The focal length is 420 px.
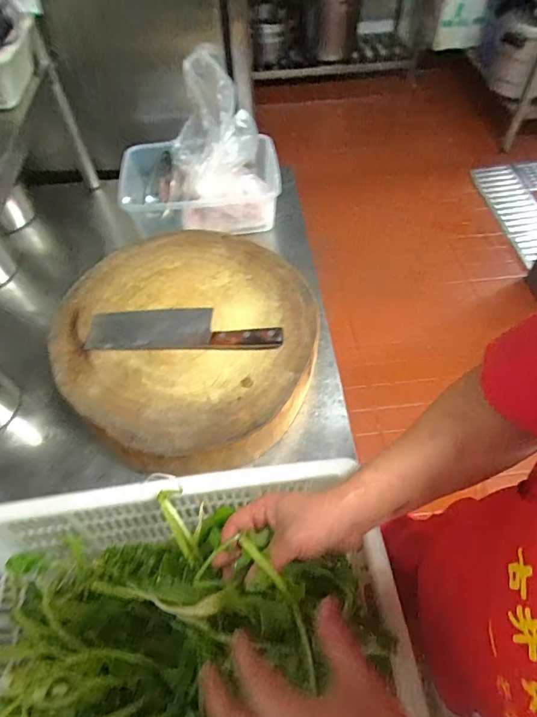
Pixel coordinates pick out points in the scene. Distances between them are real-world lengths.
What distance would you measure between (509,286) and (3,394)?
2026 mm

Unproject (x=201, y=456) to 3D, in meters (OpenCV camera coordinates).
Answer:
(-0.096, 0.139, 0.597)

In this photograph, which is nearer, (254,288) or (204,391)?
(204,391)

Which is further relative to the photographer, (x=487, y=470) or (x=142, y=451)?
(x=142, y=451)

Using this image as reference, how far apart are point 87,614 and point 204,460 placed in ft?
0.75

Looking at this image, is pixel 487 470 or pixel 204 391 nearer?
pixel 487 470

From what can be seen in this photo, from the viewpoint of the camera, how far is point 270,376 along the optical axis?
637mm

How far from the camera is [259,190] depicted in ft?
2.99

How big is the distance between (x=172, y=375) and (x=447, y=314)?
1.47 meters

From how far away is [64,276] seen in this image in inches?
46.81

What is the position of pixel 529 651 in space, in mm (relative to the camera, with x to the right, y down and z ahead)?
(167, 187, 268)

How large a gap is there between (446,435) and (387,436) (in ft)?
3.81

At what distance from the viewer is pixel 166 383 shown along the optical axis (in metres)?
0.65

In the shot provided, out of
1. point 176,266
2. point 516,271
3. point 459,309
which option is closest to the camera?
point 176,266

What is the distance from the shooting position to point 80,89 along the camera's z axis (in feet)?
3.26

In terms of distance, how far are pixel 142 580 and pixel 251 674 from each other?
197 mm

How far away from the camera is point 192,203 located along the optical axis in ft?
2.98

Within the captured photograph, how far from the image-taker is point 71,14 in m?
1.39

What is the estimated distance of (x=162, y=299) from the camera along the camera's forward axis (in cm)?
73.5

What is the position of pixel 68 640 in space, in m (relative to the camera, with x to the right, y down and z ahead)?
(-0.193, 0.273, 0.405)

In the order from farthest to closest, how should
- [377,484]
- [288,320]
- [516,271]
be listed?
[516,271] > [288,320] > [377,484]

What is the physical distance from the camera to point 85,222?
1160 millimetres

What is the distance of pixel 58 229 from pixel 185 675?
110.8cm
